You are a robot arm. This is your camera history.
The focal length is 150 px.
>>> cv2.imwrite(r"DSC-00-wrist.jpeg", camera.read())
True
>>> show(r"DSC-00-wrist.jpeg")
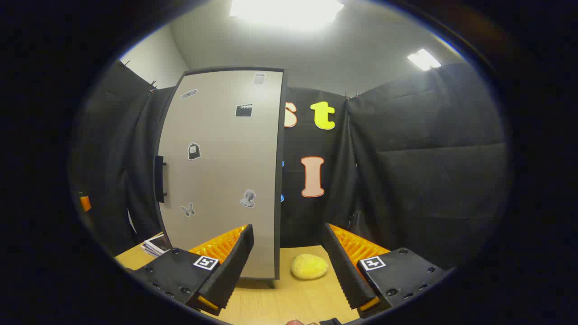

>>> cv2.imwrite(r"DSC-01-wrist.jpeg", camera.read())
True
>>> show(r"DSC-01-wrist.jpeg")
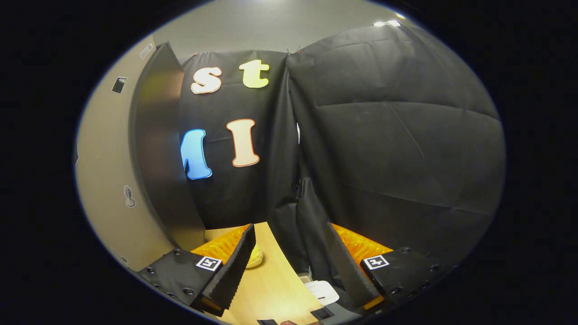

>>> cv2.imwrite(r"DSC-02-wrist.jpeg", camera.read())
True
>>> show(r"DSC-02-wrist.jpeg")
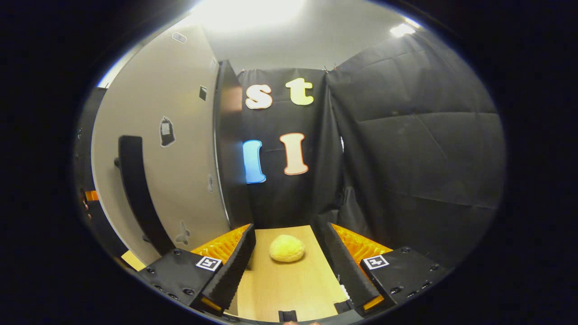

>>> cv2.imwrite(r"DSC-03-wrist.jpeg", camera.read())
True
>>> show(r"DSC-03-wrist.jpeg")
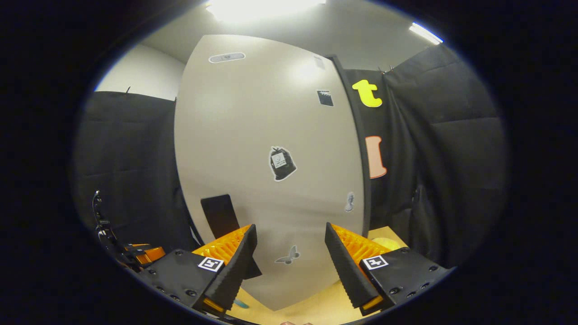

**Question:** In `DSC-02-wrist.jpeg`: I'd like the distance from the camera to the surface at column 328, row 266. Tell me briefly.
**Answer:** Estimated at 0.438 m.

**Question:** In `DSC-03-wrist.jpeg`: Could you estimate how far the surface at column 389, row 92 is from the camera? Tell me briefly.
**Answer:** Maybe 0.747 m.

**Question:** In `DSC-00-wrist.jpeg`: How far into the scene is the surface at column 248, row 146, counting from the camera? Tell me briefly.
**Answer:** 0.348 m from the camera.

